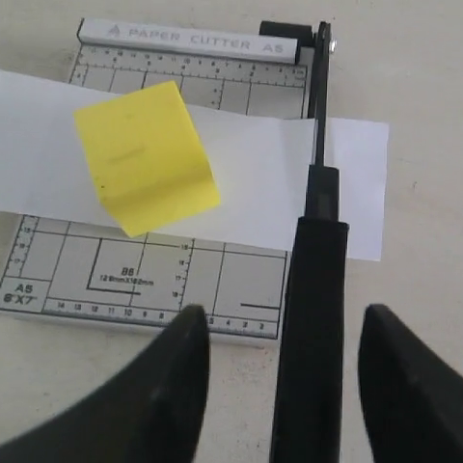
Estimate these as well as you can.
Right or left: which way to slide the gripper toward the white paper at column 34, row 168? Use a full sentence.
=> The side of the gripper that the white paper is on is the left.
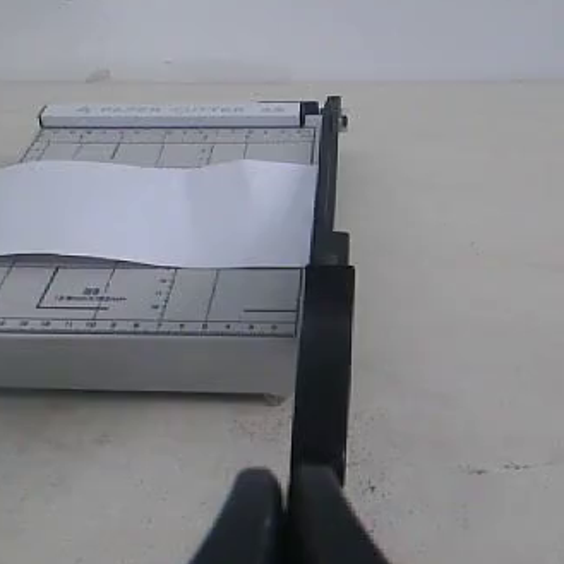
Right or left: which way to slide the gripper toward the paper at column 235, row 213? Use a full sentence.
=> The side of the gripper that the paper is on is the left.
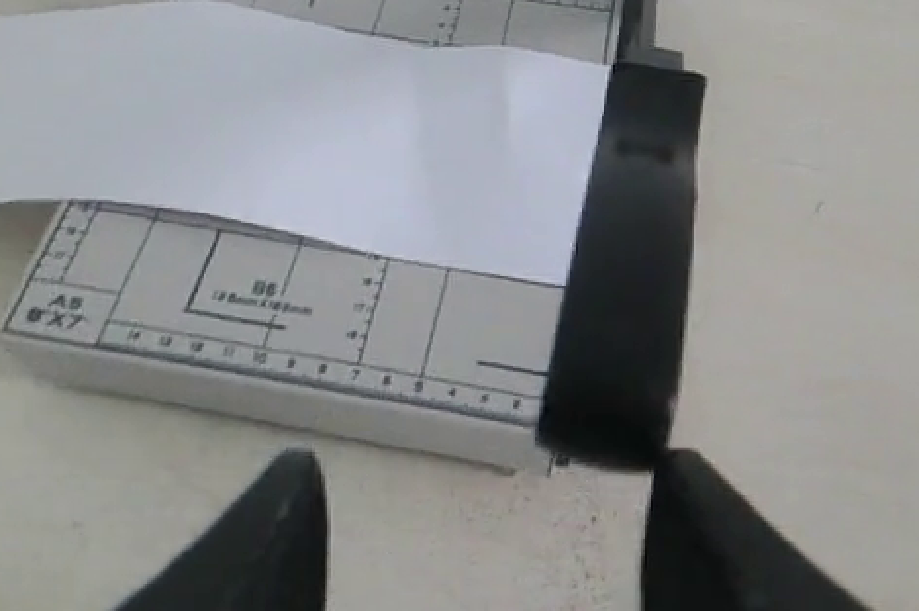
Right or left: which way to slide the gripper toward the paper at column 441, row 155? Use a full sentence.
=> The side of the gripper that the paper is on is the left.
